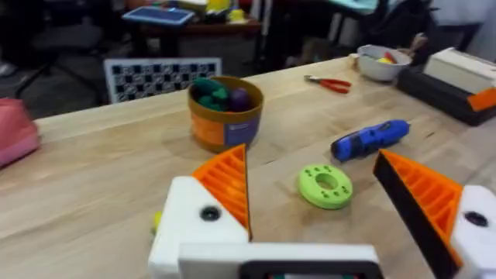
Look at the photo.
1. If I'm looking through this camera, how far away is the orange-brown bucket at column 225, row 130, in cm?
Estimated at 48.2 centimeters.
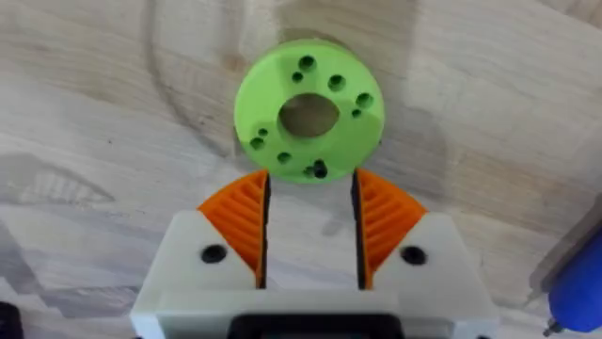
2. If I'm looking through this camera, how far away is the green disc at column 308, row 69, in cm?
Estimated at 18.9 centimeters.
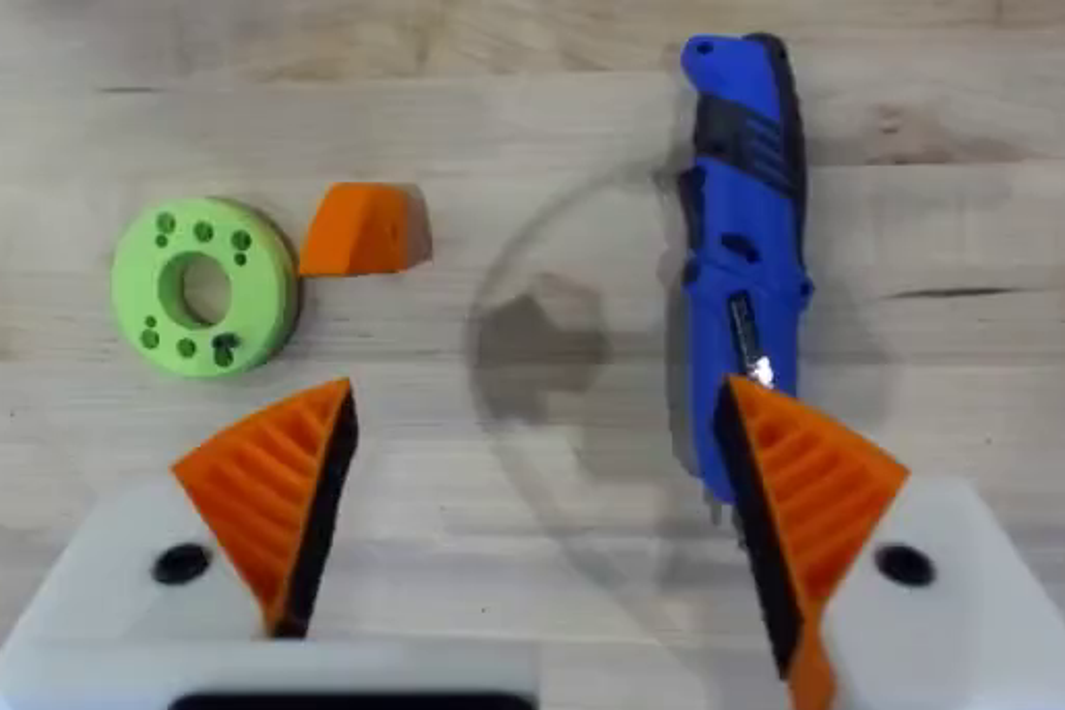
3. If I'm looking through this camera, how far away is the green disc at column 191, row 228, in cm?
Estimated at 36.1 centimeters.
